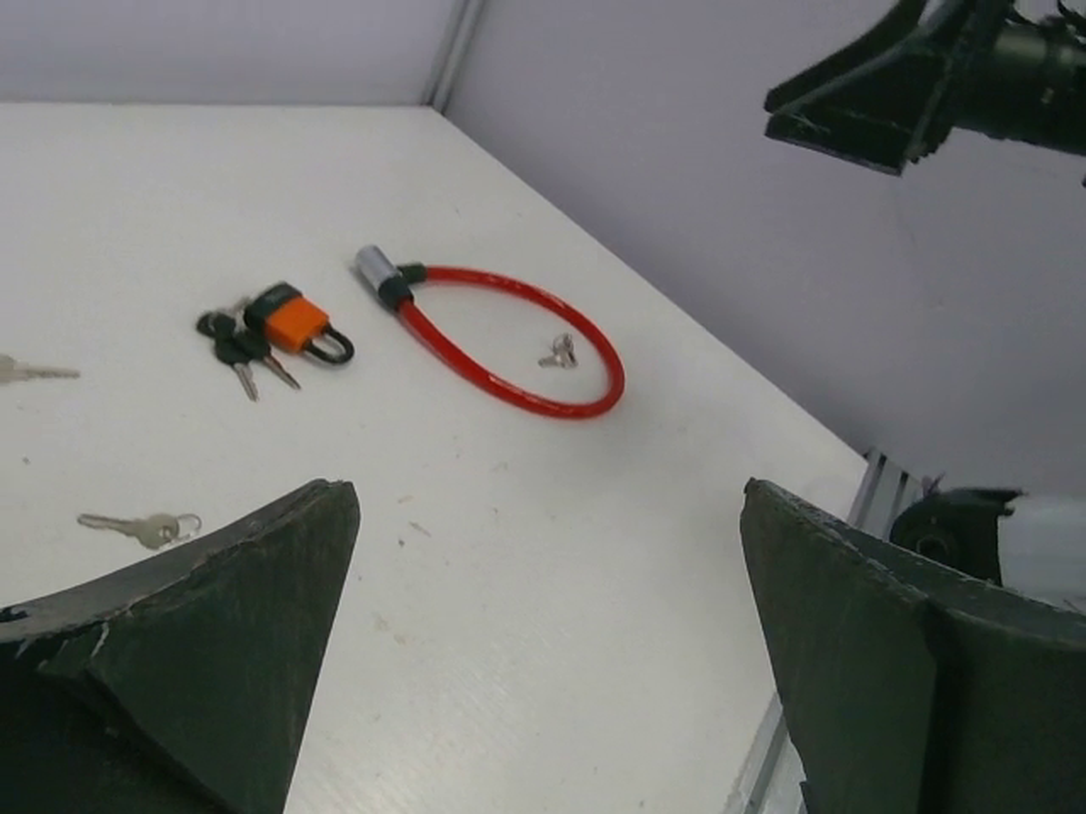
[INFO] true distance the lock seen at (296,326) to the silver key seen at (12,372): 15.6cm
